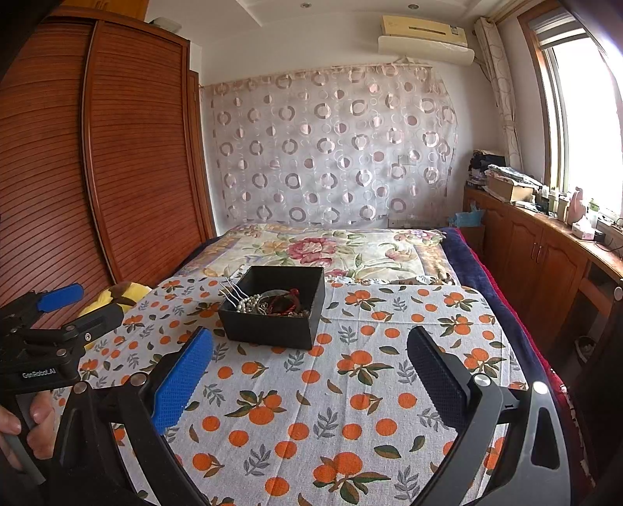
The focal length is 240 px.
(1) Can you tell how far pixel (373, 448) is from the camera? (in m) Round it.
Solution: 0.17 m or so.
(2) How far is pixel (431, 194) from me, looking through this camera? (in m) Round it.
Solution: The camera is 1.90 m from pixel (431, 194).
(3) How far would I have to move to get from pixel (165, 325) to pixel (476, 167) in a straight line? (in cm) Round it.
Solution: About 233 cm.
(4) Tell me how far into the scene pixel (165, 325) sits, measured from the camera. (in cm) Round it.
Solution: Close to 35 cm.
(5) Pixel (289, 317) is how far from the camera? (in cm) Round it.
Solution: That's 28 cm.
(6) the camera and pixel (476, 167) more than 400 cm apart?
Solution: No
